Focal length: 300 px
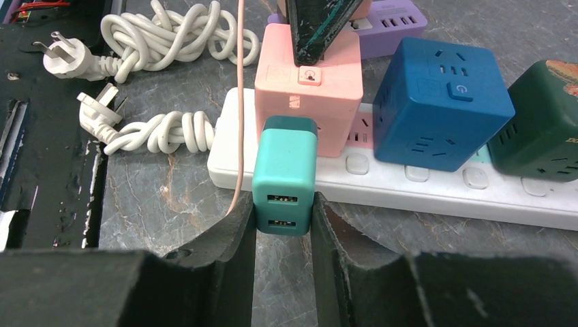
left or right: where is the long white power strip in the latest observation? right
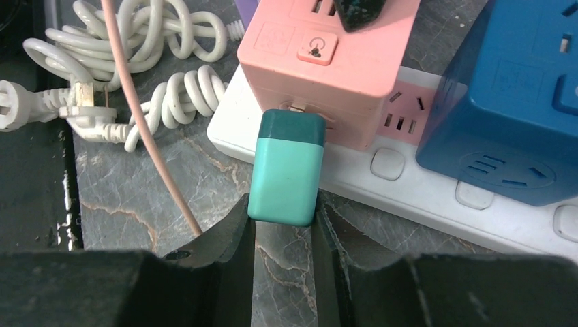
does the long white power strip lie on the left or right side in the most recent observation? right
